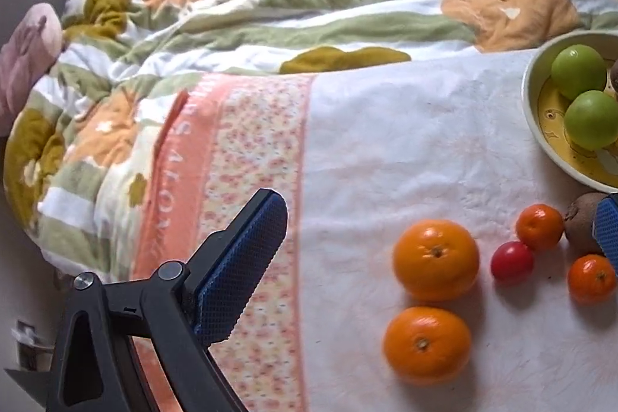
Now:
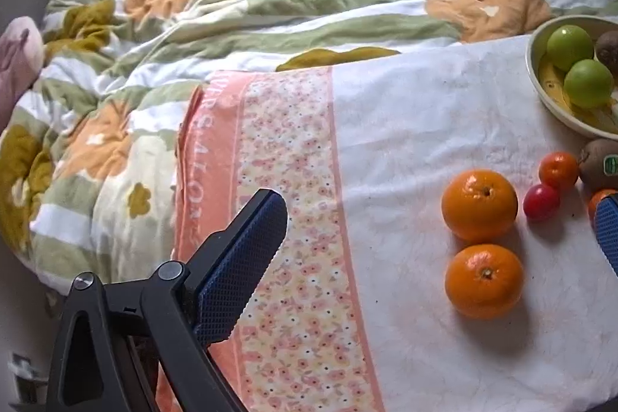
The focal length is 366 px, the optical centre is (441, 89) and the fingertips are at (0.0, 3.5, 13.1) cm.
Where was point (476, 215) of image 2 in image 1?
[424, 275]
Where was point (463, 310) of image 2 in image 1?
[398, 371]
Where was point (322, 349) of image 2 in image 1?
[261, 377]
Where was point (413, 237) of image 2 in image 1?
[364, 281]
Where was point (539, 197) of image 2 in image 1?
[509, 258]
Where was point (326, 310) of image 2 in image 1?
[269, 341]
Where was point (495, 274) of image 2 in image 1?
[432, 346]
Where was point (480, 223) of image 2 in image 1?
[429, 284]
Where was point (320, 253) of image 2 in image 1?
[270, 283]
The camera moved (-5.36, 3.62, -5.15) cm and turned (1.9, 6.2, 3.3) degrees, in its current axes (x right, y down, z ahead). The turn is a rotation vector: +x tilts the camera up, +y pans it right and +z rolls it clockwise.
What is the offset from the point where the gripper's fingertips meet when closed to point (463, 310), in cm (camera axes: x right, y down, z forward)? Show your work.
Match in image 1: (398, 371)
Lens distortion: too large to triangulate
Depth ≈ 22.6 cm
Right of the camera ≈ 1.5 cm
Down from the camera ≈ 15.8 cm
From the fingertips = (right, down, depth) - fingertips = (1.5, 15.8, 22.6) - (0.0, 3.5, 13.1) = (1.5, 12.3, 9.5) cm
Would the fingertips close on that exact spot? no
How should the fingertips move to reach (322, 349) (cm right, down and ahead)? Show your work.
Match in image 1: (261, 377)
Lens distortion: too large to triangulate
Depth ≈ 21.8 cm
Right of the camera ≈ -9.2 cm
Down from the camera ≈ 20.1 cm
From the fingertips = (right, down, depth) - fingertips = (-9.2, 20.1, 21.8) - (0.0, 3.5, 13.1) = (-9.2, 16.6, 8.7) cm
Would the fingertips close on that exact spot? no
